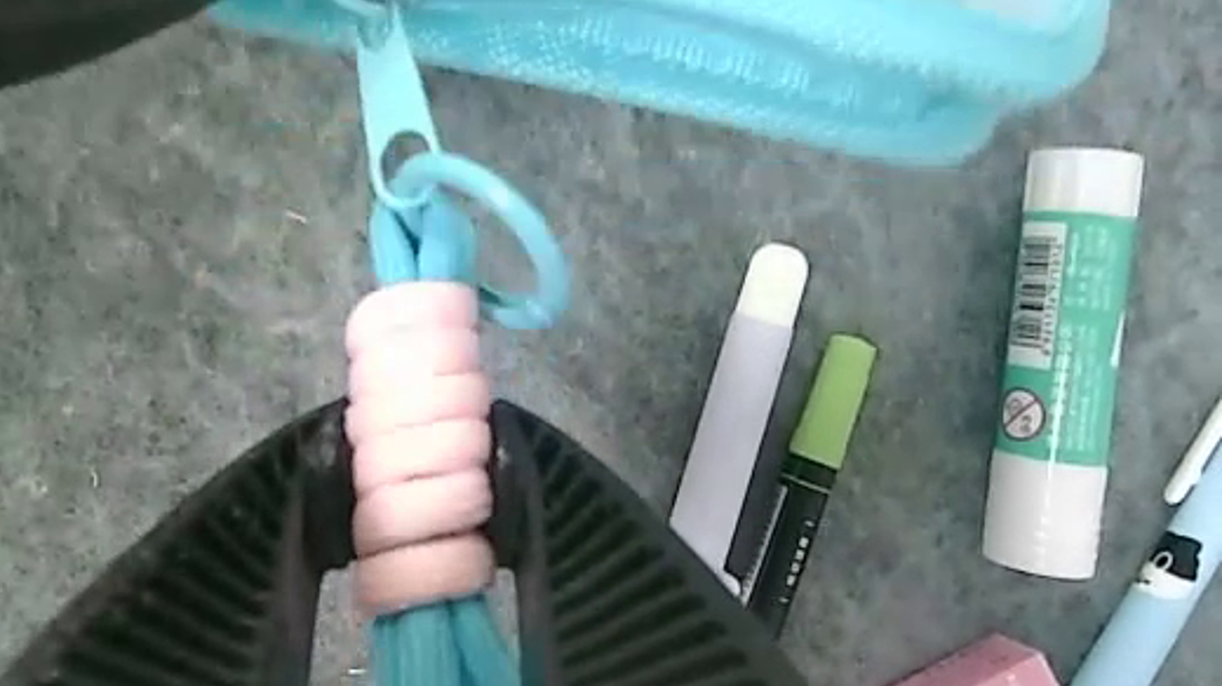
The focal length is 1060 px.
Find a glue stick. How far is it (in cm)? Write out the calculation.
Location: (1063, 355)
Opposite edges: (1035, 574), (1088, 149)
Size in pixels = sqrt((1088 - 1035)^2 + (574 - 149)^2) = 428 px
Actual size ≈ 8.1 cm
Depth = focal length * actual size / size in pixels = 1060 * 8.1 / 428 = 20.1 cm
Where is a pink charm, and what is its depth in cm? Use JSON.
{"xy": [417, 471], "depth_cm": 11.8}
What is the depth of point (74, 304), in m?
0.198
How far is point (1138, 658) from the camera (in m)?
0.209
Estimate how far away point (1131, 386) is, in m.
0.220
